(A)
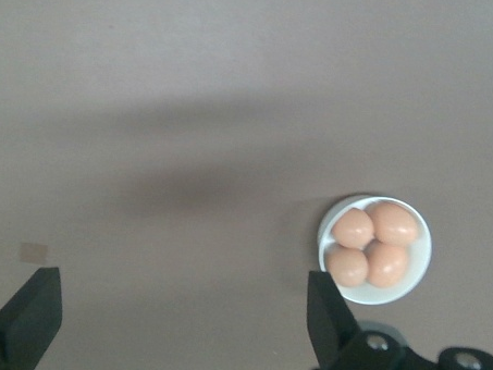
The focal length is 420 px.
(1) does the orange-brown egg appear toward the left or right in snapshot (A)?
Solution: Right
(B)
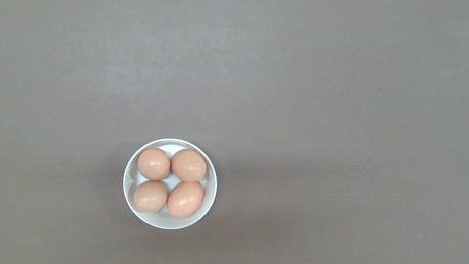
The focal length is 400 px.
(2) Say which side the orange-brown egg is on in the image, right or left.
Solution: Left
